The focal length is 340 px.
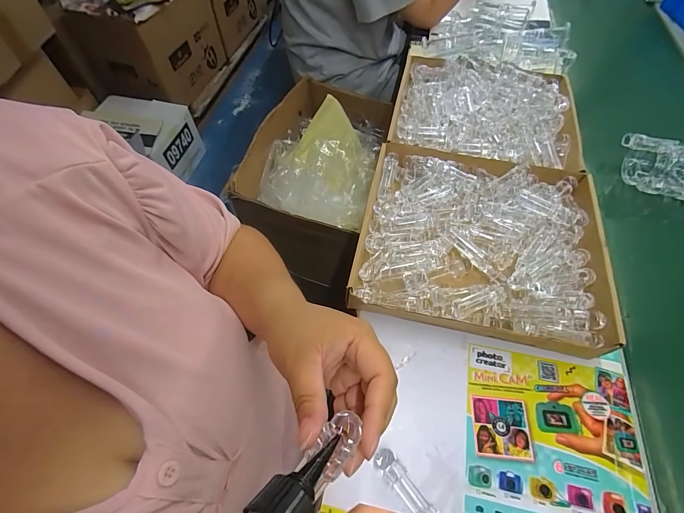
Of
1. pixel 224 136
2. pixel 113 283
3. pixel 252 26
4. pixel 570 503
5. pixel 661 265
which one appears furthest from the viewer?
pixel 252 26

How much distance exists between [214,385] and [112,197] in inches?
6.20

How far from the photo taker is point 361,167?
0.868 meters

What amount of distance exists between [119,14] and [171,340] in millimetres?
1632

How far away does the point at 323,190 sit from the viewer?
2.684ft

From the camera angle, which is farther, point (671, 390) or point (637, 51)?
point (637, 51)

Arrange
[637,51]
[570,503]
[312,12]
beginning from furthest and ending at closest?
[637,51] > [312,12] > [570,503]

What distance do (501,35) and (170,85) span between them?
140.5cm

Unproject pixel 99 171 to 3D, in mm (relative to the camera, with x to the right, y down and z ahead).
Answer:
(-161, -56, 223)

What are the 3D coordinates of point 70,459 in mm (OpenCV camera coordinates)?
(-163, 122, 202)

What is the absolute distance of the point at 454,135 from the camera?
21.42 inches

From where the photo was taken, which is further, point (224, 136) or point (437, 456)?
point (224, 136)

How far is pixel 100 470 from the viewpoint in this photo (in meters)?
0.214

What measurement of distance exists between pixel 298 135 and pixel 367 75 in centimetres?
25.8

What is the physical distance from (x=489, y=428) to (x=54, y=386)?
0.399m

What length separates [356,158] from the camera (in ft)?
2.864

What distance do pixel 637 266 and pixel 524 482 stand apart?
0.671 meters

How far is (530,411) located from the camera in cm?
38.7

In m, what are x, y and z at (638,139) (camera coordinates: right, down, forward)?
(0.512, -0.201, 0.582)

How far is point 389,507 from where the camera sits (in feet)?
1.119

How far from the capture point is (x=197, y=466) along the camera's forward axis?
0.247 meters

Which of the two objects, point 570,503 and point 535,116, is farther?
point 535,116

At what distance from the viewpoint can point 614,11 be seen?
106.7 cm
